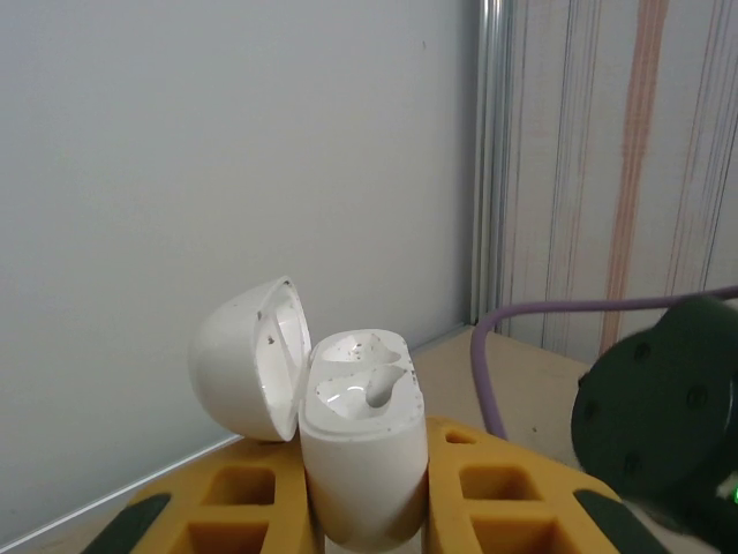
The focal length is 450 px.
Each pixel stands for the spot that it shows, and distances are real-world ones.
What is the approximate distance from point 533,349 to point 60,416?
28.46 inches

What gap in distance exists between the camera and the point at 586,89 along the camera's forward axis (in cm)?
71.8

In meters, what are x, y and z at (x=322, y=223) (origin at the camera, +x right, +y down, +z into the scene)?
(-0.068, -0.082, 0.725)

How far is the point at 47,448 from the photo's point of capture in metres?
0.54

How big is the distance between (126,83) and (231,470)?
560 millimetres

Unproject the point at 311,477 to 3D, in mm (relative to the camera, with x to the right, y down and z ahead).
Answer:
(-8, 31, 68)

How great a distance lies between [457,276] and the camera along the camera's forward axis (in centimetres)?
99.1

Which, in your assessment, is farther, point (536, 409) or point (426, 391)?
point (426, 391)

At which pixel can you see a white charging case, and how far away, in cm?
[359,462], 6.3 cm

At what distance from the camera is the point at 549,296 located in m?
0.85

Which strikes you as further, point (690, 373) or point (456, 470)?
point (690, 373)

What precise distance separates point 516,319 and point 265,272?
522 mm

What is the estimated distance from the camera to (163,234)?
57.0 cm

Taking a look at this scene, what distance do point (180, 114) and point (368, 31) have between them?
33.6cm

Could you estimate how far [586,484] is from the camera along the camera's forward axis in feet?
0.21

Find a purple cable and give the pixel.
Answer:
[481, 353]

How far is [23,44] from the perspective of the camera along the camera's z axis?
0.44m

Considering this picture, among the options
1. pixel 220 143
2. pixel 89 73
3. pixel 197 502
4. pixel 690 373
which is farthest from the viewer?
pixel 220 143

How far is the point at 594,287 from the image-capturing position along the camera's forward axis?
0.78 meters
